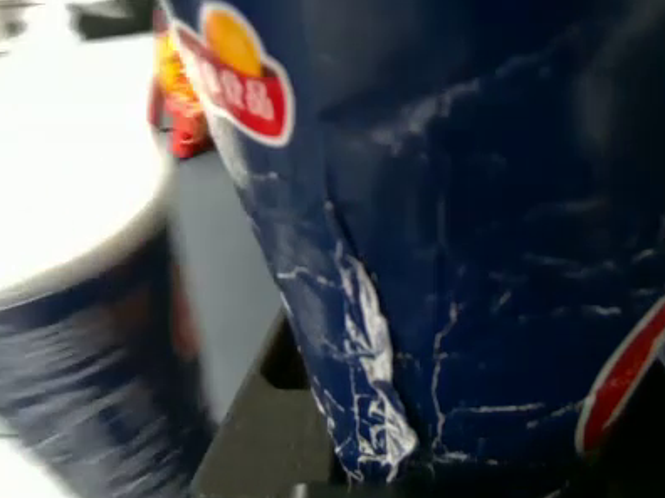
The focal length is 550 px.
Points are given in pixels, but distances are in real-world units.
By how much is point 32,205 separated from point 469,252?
0.118m

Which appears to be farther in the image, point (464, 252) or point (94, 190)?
point (94, 190)

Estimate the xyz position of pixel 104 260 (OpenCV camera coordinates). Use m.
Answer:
(-0.049, 0.003, 0.124)

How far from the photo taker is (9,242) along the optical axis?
0.414 feet

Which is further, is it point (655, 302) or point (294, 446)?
point (294, 446)

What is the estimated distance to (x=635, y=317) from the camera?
2.26 inches

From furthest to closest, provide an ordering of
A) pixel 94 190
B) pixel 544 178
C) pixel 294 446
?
1. pixel 94 190
2. pixel 294 446
3. pixel 544 178

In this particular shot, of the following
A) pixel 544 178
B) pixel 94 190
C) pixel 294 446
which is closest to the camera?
pixel 544 178

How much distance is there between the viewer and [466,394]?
0.061 meters

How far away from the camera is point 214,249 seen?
1.325 ft

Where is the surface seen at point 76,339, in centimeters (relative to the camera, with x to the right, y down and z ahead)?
(-5.7, 2.0, 13.0)

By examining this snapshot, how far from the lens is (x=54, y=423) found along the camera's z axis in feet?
0.479

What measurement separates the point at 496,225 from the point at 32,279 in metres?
0.104

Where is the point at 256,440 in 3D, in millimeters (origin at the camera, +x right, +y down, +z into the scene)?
(-11, 28, 82)

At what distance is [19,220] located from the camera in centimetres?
13.1

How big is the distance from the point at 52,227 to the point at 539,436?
111 mm

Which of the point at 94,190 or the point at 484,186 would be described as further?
the point at 94,190

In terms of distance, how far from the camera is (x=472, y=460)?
0.068 metres

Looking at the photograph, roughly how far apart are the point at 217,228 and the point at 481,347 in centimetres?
37.5

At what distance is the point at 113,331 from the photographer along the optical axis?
0.438 feet

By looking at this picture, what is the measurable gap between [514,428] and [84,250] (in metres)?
0.097

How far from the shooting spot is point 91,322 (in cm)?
12.9
